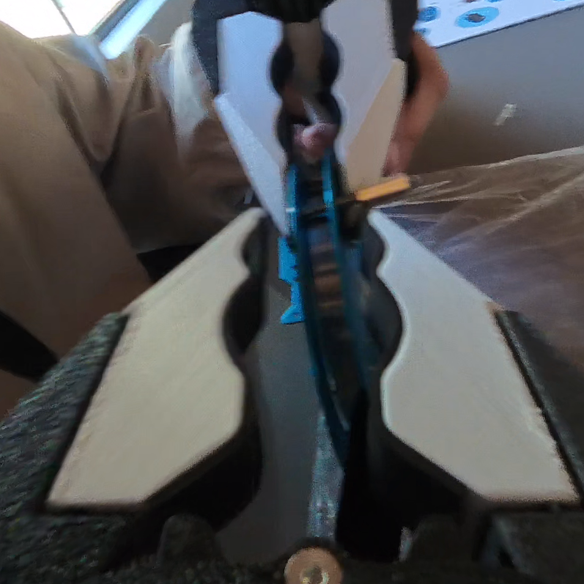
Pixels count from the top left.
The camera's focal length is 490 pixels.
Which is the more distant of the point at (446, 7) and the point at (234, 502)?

point at (446, 7)

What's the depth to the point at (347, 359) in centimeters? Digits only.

13.7

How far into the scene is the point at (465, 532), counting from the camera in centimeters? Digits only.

6.5

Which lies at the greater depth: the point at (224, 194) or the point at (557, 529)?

point at (224, 194)

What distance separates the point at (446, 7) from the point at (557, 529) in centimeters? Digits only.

54.0

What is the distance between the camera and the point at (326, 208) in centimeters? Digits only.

14.7

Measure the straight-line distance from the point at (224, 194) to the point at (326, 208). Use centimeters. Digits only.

22.4

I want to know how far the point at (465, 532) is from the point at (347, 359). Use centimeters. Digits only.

7.3

